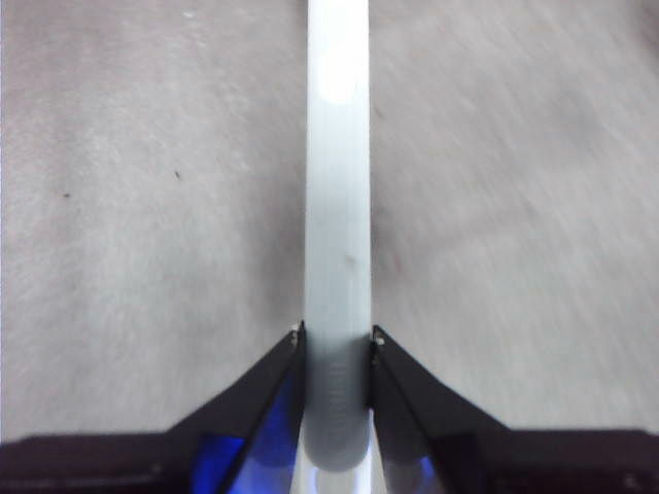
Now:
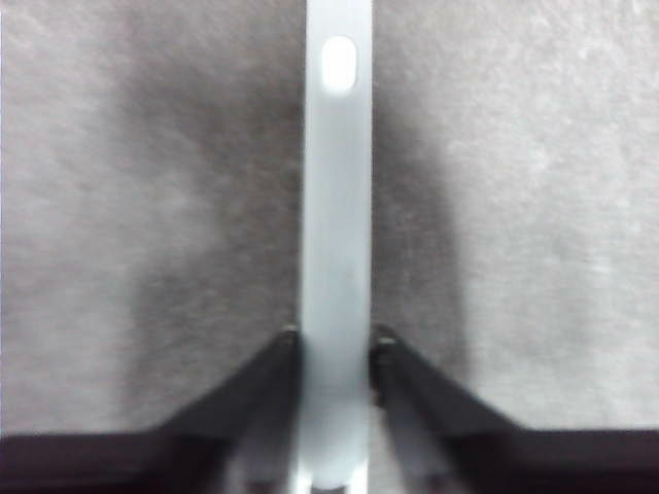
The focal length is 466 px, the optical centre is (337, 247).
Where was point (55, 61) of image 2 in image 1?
[254, 111]
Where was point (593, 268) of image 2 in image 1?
[504, 140]
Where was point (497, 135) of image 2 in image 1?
[444, 95]
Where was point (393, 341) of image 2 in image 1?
on the gripper
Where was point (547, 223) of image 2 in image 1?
[477, 126]
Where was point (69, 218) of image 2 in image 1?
[275, 166]
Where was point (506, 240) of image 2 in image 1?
[458, 137]
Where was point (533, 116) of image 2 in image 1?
[459, 84]
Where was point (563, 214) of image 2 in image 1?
[484, 121]
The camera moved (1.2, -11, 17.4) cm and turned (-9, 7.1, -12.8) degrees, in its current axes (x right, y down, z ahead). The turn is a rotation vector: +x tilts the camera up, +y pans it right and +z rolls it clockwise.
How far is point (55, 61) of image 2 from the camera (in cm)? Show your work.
Match in image 1: (254, 111)
Lens distortion: small
Without the rotation = (254, 111) rotated by (9, -7.1, 12.8) degrees = (230, -1)
Disparity in x = 230 - 55 = 175 px
Pixels from centre = 230 - 337 = -107 px
Depth = (focal length × move right - pixels from centre × move ahead) / disparity = (466 × 1.2 - (-107) × 17.4) / 175 = (559.2 - (-1861.8)) / 175 = 2421 / 175 = 13.8 cm
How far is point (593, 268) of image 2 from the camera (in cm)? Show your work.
Match in image 1: (504, 140)
Lens distortion: small
Without the rotation = (504, 140) rotated by (9, -7.1, 12.8) degrees = (475, 100)
Disparity in y = 100 - 268 = -168 px
Pixels from centre = 100 - 247 = -147 px
Depth = (focal length × move down - pixels from centre × move ahead) / disparity = (466 × (-11) - (-147) × 17.4) / (-168) = (-5126 - (-2557.8)) / (-168) = -2568.2 / (-168) = 15.3 cm
